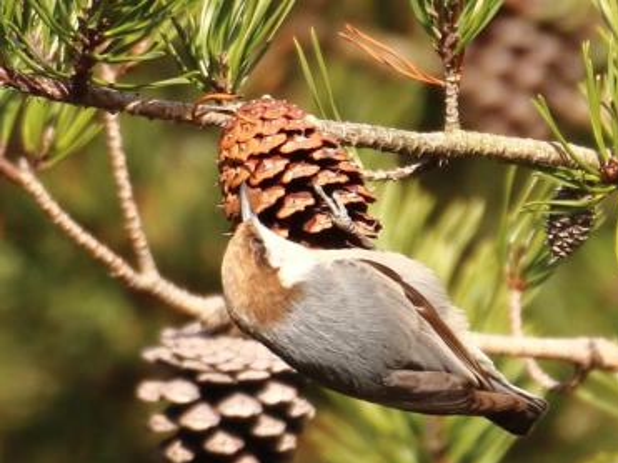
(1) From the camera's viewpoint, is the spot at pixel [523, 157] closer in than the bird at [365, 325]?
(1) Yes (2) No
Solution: (1)
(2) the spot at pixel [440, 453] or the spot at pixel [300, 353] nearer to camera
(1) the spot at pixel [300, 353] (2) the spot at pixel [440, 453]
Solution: (1)
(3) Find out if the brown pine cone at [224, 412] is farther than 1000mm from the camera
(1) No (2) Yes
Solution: (1)
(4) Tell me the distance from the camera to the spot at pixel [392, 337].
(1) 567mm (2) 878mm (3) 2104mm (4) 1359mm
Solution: (1)
